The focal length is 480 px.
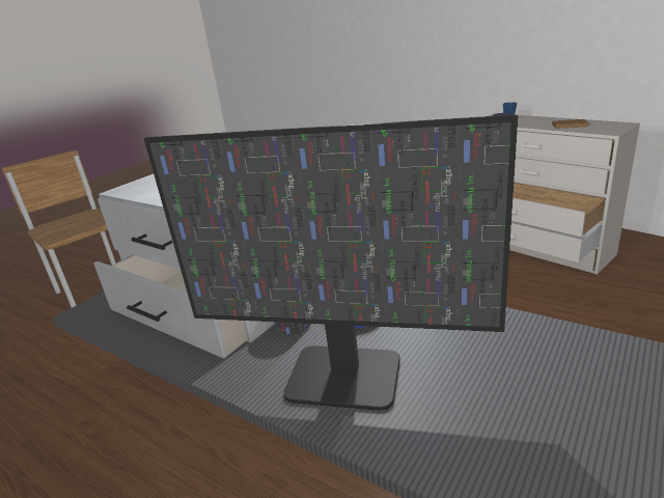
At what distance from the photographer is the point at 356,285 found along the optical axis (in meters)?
0.87

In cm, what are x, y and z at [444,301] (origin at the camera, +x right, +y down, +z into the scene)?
(20.0, 9.3, 84.5)

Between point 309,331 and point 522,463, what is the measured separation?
0.54 meters

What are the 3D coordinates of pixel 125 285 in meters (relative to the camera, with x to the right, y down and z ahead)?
(-0.523, 0.093, 1.206)

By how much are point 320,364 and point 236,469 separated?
3.168ft

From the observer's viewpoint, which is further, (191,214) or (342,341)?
(342,341)

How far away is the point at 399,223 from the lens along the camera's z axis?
0.80 metres

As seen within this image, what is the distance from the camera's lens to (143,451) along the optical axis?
1.85 m

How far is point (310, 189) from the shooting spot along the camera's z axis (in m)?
0.80

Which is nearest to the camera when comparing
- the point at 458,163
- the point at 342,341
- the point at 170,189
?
the point at 458,163

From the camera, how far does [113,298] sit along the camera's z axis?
1278 mm

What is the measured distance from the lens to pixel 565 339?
1.01 m

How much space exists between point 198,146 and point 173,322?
497 millimetres

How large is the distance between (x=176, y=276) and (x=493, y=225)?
1014 mm

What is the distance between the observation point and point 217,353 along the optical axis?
3.535 ft

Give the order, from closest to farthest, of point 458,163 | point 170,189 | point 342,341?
1. point 458,163
2. point 170,189
3. point 342,341

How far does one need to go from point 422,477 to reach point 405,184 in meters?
0.47

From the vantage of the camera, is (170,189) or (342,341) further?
(342,341)

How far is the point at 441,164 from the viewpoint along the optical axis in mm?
736

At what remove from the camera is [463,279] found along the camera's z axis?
2.683 feet

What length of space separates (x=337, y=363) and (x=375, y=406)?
0.416 feet

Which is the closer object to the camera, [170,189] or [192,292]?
[170,189]

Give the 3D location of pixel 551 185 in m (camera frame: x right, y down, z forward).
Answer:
(1.206, -0.351, 2.621)
